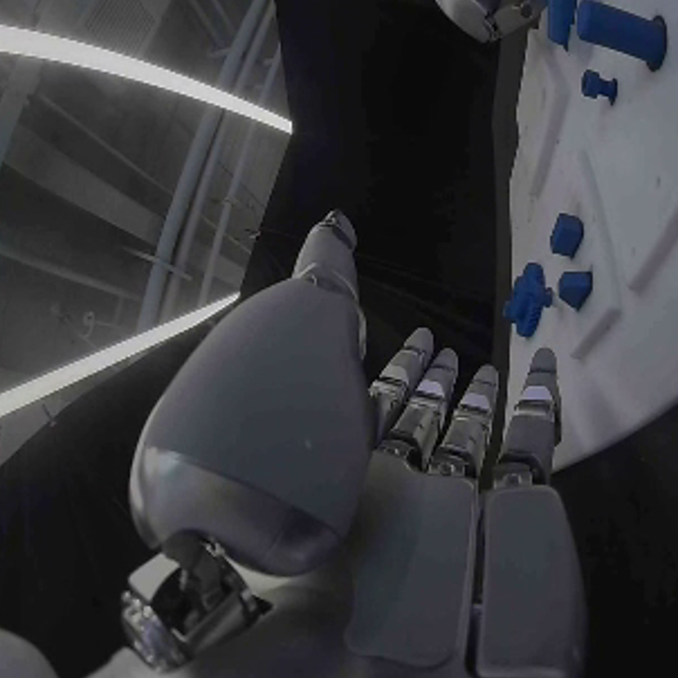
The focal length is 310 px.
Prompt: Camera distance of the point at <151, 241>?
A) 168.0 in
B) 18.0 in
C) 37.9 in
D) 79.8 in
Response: D)

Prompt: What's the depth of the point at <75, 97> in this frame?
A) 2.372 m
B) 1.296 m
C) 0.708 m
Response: B)

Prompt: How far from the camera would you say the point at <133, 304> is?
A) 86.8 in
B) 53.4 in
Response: A)

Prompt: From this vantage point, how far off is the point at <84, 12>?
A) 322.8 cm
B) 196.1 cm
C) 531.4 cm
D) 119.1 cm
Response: D)

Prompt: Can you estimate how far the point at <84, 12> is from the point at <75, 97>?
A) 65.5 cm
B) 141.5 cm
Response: A)

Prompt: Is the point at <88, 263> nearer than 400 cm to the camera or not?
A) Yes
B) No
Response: A)

